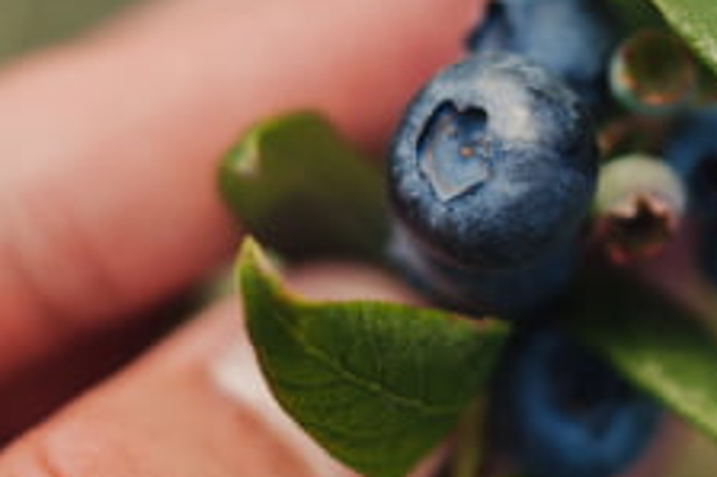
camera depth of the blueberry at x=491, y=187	17.9cm
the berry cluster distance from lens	18.3cm
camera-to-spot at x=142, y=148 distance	24.3cm
